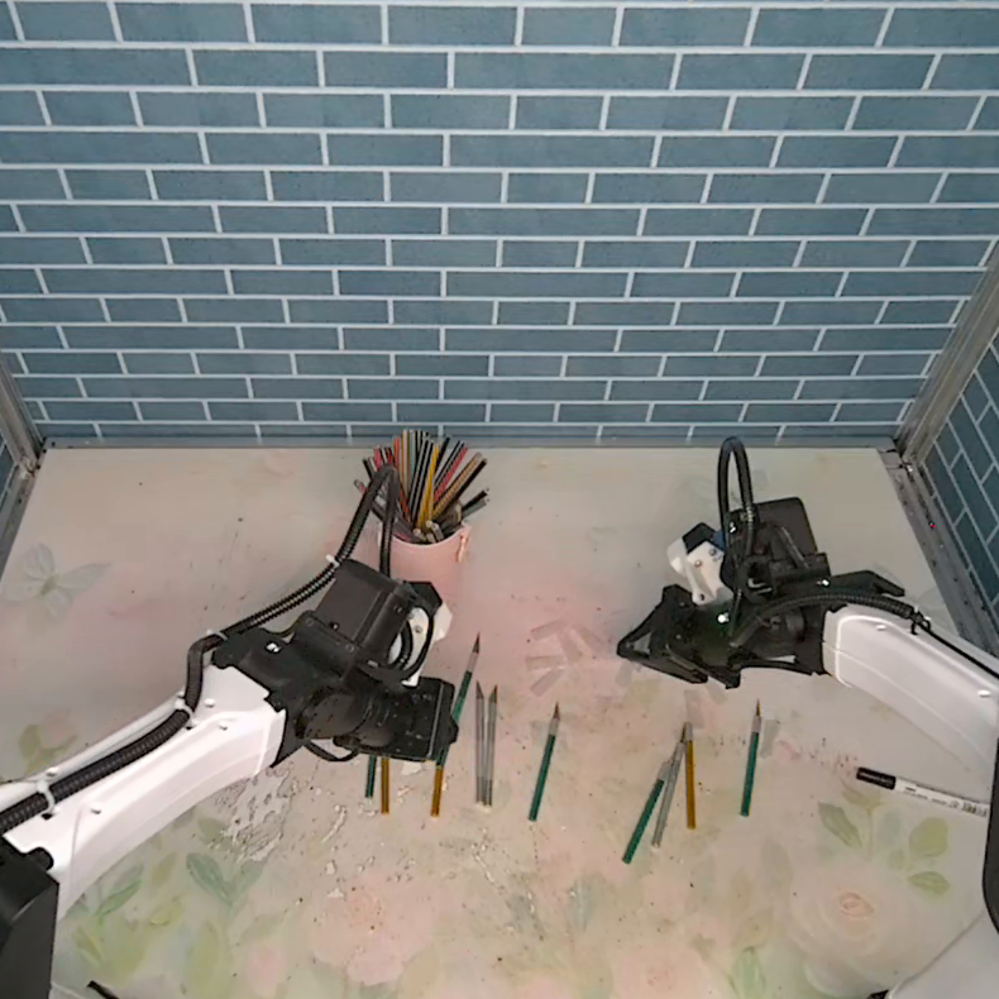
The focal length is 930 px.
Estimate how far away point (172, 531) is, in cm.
114.1
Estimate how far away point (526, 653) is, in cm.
103.1
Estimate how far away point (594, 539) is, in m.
1.140
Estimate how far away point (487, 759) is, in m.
0.952
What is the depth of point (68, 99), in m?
0.916
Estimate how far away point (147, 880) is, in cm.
87.1
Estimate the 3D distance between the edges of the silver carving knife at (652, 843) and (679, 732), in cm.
11.5
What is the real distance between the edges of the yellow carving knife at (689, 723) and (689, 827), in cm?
10.7
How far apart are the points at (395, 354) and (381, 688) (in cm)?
55.7
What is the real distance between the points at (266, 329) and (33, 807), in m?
0.765
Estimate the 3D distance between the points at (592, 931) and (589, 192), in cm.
74.0
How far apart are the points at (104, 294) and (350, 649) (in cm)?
65.3
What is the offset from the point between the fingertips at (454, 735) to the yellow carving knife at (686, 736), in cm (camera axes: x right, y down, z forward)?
24.3, 3.0, 13.0
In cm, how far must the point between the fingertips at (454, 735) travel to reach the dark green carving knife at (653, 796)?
23.2
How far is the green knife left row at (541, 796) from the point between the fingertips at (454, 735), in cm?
14.9
